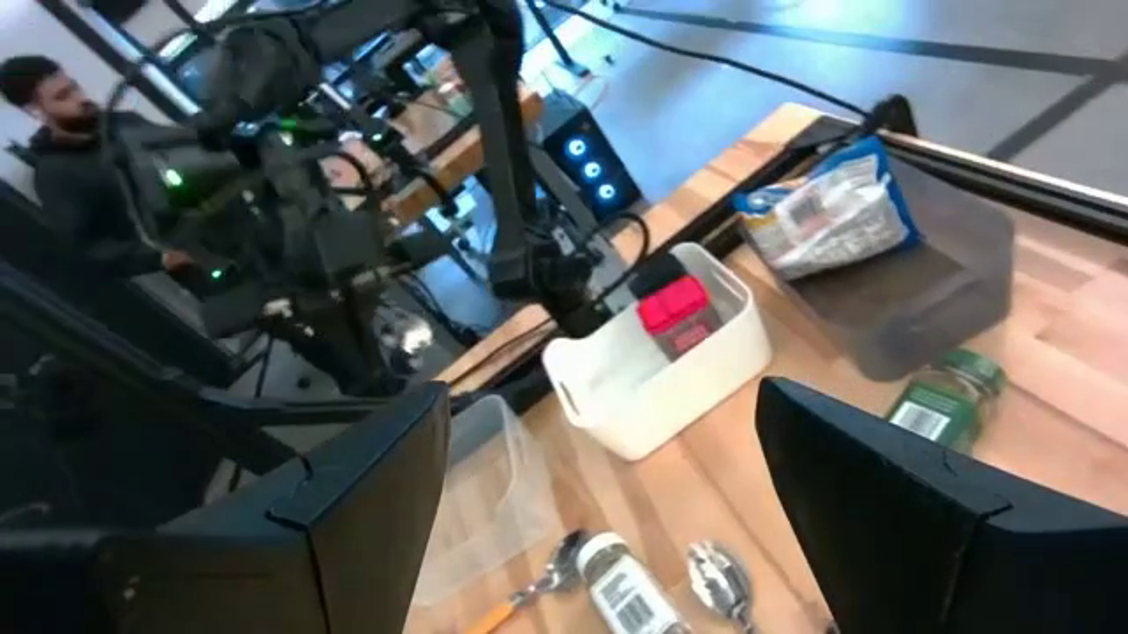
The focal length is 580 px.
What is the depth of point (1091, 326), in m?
0.396
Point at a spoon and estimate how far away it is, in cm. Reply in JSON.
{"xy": [718, 575], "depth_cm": 41.2}
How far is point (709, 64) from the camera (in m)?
3.038
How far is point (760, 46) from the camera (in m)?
2.844
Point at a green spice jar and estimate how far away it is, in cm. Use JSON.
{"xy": [945, 404], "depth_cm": 37.5}
